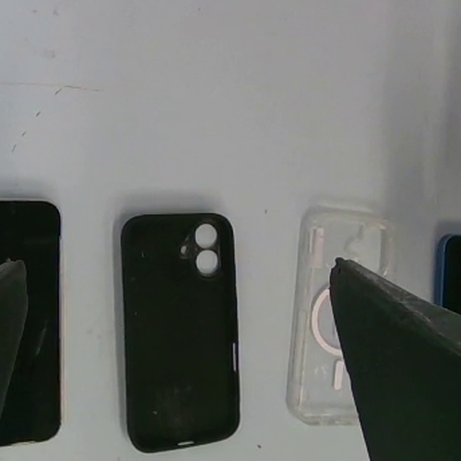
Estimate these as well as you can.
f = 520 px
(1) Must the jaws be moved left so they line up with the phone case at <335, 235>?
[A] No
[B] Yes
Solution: [A]
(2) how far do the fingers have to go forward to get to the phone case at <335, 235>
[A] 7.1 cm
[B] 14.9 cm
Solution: [B]
